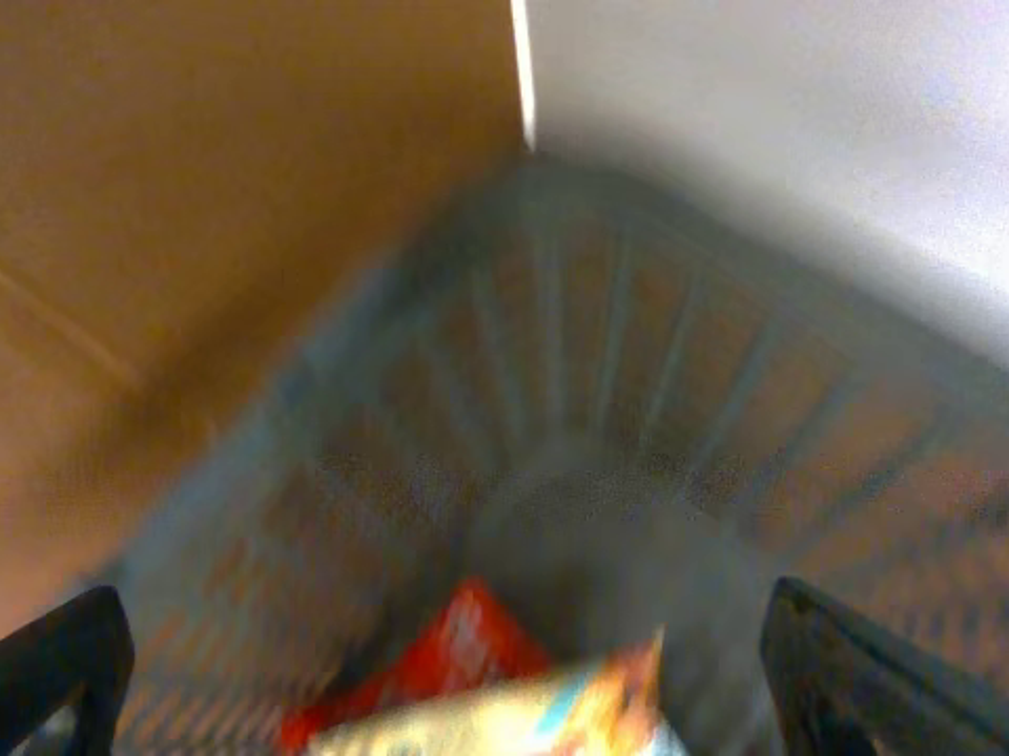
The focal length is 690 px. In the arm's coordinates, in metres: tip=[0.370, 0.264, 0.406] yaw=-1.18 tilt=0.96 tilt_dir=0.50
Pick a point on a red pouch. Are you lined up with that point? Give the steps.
Red pouch: at (471, 649)
Spot straight below the gripper: (535, 719)
Error right in the image: about -0.041 m
Error up in the image: about 0.043 m
Image right, in the arm's axes = (cos(yaw), sin(yaw)) = (cos(-1.18), sin(-1.18)) = (0.381, -0.925)
Image up, in the arm's axes = (-sin(yaw), cos(yaw)) = (0.925, 0.381)
Move = error right * image right + error up * image up = -0.041 * (0.381, -0.925) + 0.043 * (0.925, 0.381) = (0.024, 0.054) m
Goal = tip + move = (0.370, 0.264) + (0.024, 0.054) = (0.394, 0.318) m
Length of the move = sqrt(0.024^2 + 0.054^2) = 0.059 m
Lined up (within 0.02 m)? 0.059 >= 0.02, so no
